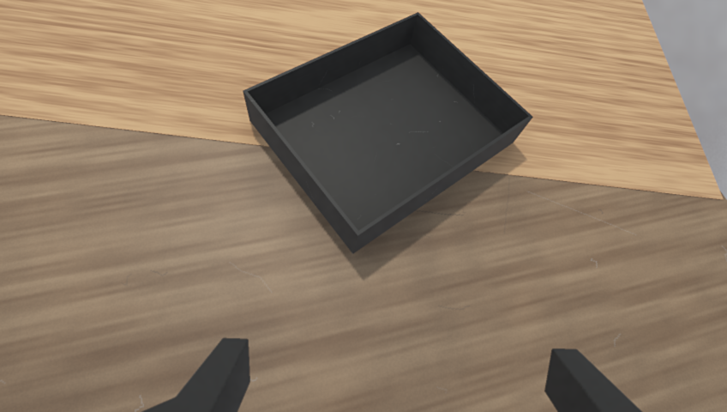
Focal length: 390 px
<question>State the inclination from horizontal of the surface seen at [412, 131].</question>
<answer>About 0°.</answer>
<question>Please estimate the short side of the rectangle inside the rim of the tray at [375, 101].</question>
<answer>About 4 in.</answer>
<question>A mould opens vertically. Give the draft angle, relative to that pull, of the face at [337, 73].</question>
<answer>About 1°.</answer>
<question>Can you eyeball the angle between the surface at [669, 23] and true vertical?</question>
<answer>About 0°.</answer>
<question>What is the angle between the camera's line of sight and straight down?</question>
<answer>About 27°.</answer>
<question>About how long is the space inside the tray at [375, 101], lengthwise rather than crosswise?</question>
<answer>About 5 in.</answer>
